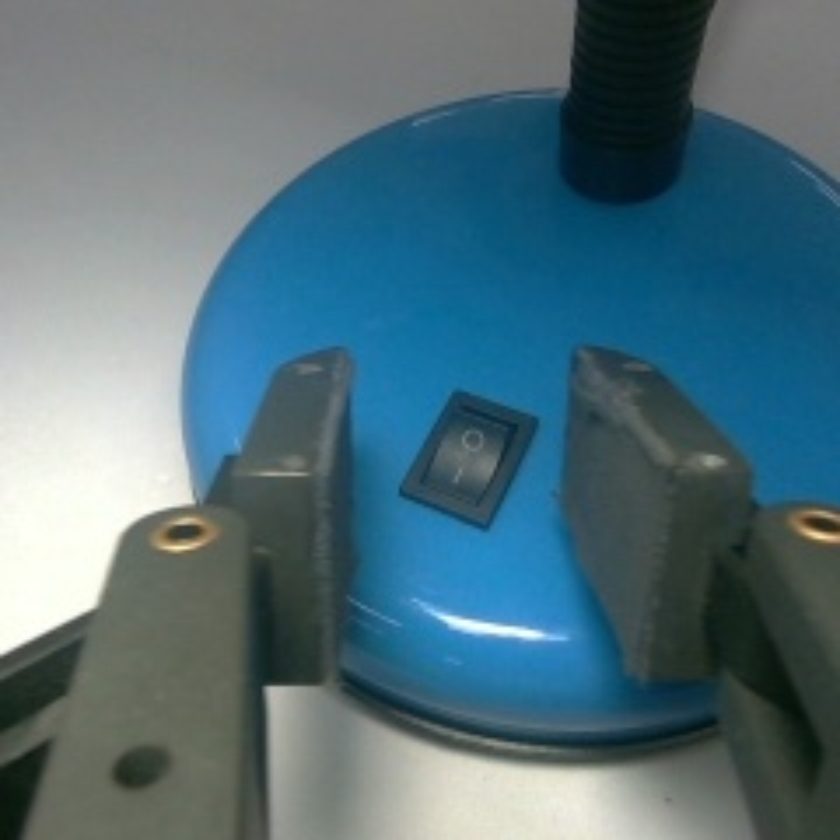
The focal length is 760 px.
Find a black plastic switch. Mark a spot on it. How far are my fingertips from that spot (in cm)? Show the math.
Where the fingertips would meet: pixel (465, 463), depth ~ 11.2 cm
Black plastic switch: pixel (460, 477), depth ~ 11.8 cm
Ahead = object depth - fingertip depth = 11.8 - 11.2 = 0.6 cm
Right of the fingertips ~ 0.0 cm
Down from the fingertips ~ 0.3 cm
Total distance = sqrt(ahead**2 + right**2 + down**2) = sqrt(0.6**2 + 0.0**2 + 0.3**2) = 0.7 cm
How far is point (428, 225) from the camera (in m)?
0.147
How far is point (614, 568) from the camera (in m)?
0.084
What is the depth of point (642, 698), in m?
0.108
